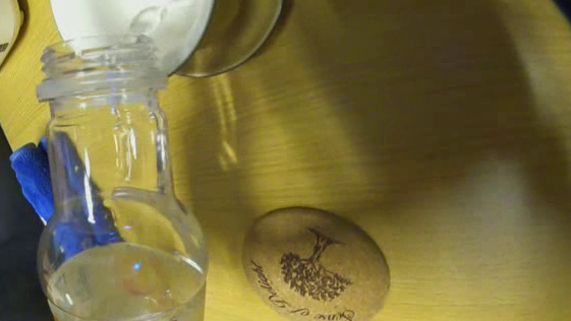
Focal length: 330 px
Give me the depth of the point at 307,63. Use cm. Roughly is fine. 14 centimeters.
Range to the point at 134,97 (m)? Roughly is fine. 0.08 meters.
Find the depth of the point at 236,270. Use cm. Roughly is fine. 21 centimeters.
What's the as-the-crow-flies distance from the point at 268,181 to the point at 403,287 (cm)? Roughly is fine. 10 centimeters.
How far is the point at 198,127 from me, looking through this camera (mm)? 177 millimeters.
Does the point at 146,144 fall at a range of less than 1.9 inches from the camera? No.
